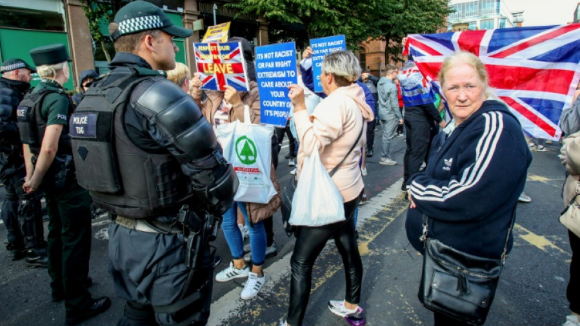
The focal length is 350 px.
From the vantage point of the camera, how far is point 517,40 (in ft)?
9.57

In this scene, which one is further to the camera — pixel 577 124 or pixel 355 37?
pixel 355 37

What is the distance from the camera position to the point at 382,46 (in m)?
29.5

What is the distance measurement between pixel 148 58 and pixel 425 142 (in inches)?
180

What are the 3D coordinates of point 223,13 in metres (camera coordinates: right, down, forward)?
(-3.35, -7.51, 17.86)

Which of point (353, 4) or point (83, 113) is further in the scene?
point (353, 4)

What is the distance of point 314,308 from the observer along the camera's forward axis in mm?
2827

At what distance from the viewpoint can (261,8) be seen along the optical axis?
55.2 feet

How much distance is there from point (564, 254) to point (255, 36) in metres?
18.3

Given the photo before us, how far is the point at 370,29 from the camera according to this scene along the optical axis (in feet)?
69.4

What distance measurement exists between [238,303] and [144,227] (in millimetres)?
1452

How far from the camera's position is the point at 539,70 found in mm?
2843

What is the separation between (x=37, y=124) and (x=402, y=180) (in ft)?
18.0

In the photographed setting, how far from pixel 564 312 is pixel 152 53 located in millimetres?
3407

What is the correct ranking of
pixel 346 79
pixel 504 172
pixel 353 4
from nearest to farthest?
1. pixel 504 172
2. pixel 346 79
3. pixel 353 4

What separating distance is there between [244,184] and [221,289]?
977 mm

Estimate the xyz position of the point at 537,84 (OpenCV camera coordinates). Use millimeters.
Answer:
(2017, -643, 2865)

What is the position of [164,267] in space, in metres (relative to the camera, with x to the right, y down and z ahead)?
(-0.61, 0.51, 1.74)

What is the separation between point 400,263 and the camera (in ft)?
11.5

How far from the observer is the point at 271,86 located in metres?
3.11

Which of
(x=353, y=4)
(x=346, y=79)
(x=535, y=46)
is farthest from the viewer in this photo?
(x=353, y=4)

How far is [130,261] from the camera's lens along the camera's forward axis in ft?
5.81

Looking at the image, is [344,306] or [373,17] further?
[373,17]
